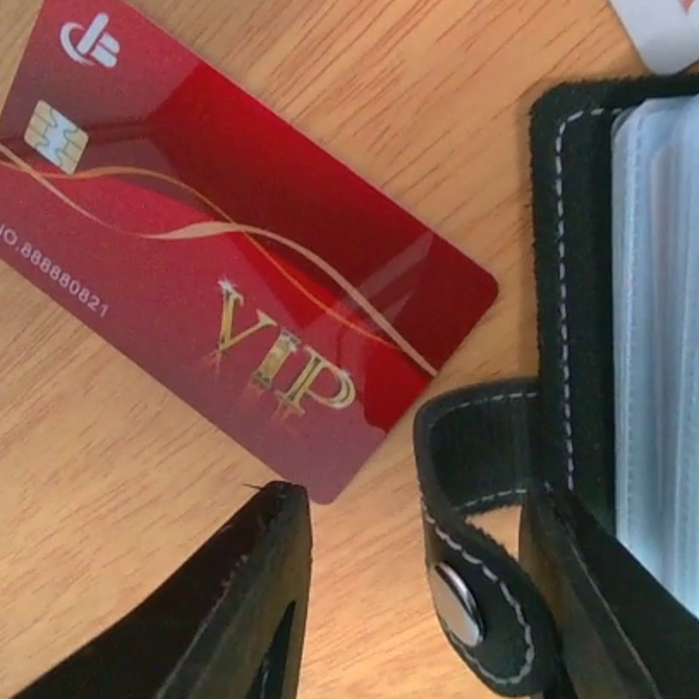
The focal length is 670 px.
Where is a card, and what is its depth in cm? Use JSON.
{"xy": [153, 200], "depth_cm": 11.2}
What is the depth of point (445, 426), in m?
0.102
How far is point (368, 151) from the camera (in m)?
0.100
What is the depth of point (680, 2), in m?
0.084
